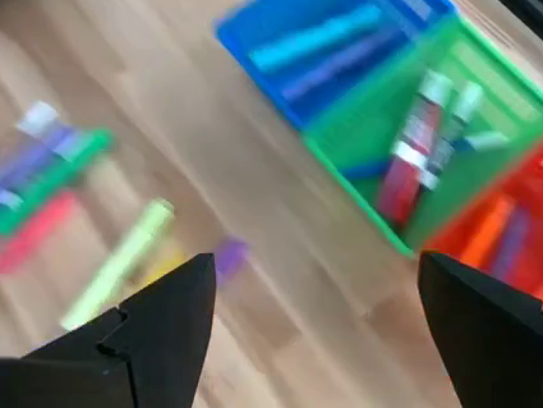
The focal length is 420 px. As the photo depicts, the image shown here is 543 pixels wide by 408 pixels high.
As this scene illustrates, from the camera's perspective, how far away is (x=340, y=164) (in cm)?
34.0

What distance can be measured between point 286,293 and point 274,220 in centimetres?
5.9

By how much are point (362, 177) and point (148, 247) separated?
7.21 inches

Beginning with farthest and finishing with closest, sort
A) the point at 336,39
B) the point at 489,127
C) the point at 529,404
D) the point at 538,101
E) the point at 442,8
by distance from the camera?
1. the point at 336,39
2. the point at 489,127
3. the point at 442,8
4. the point at 538,101
5. the point at 529,404

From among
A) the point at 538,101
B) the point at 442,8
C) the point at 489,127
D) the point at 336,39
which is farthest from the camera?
the point at 336,39

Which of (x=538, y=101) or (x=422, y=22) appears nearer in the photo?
(x=538, y=101)

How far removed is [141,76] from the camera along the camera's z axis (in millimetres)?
380

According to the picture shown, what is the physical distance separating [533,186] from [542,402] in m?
0.311

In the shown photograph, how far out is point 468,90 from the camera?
32.1 cm

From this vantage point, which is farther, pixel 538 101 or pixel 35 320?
pixel 35 320

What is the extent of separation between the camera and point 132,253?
0.331 metres

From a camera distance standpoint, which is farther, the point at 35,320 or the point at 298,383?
the point at 35,320

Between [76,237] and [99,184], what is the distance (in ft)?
0.156

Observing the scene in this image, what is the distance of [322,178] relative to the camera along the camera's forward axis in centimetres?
34.4

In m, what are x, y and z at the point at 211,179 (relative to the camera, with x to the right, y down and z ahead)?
(-0.050, -0.020, 0.352)

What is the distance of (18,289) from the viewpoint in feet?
1.131

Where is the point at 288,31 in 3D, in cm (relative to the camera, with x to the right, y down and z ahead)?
(1.5, -15.2, 36.3)

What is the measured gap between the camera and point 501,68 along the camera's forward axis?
0.970ft

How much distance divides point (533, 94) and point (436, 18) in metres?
0.094

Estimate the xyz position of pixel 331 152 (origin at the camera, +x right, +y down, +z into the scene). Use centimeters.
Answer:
(5.0, -4.2, 34.2)

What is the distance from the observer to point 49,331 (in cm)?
33.5

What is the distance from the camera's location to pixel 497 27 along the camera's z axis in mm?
360

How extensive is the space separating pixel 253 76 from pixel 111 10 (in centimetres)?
18.7
